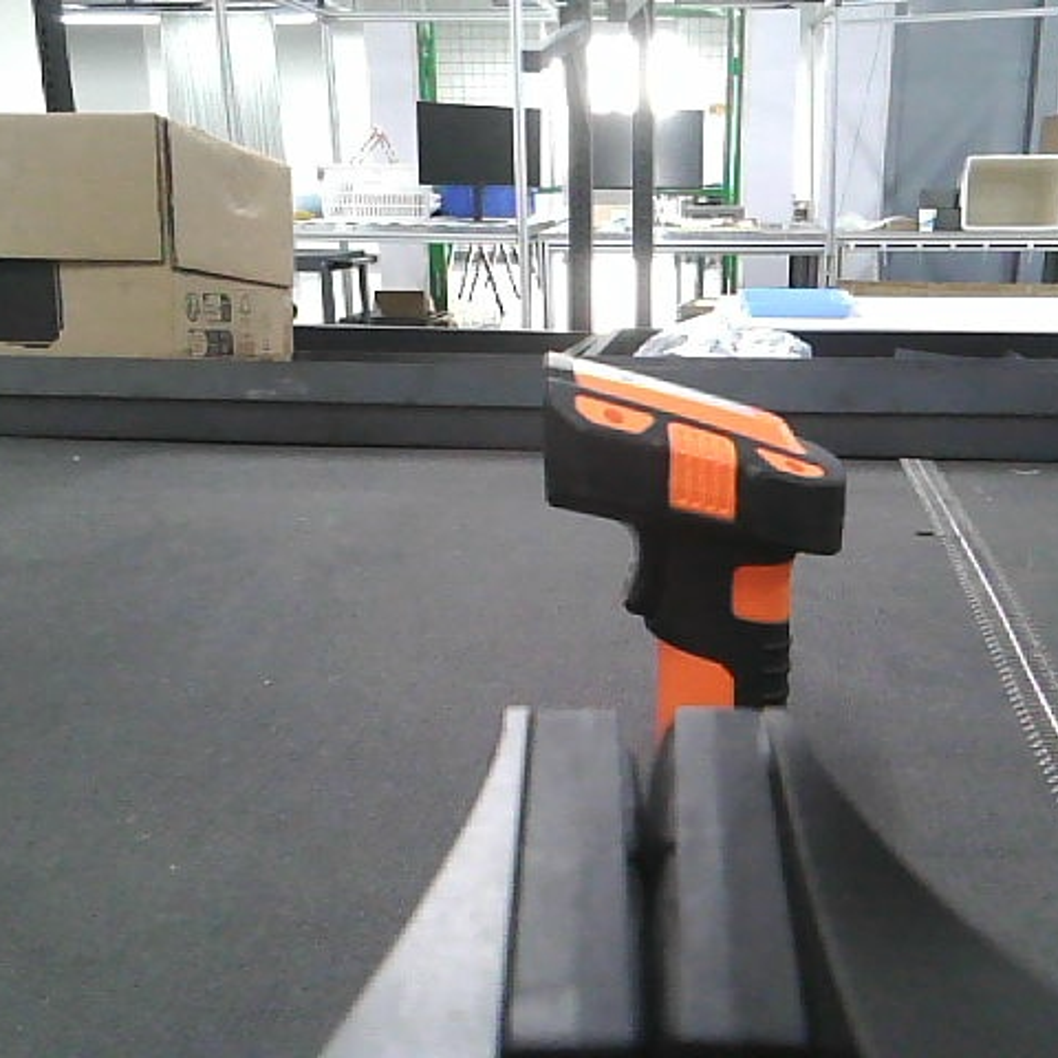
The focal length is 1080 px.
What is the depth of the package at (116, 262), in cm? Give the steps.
Actual size ≈ 21.5 cm
Edge pixels: (116, 115), (116, 353)
Size in pixels = 353 - 115 = 238 px
Depth = focal length * actual size / size in pixels = 1080 * 21.5 / 238 = 97.6 cm
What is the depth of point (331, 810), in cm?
43.7
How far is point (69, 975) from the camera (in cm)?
34.7
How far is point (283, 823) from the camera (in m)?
0.429
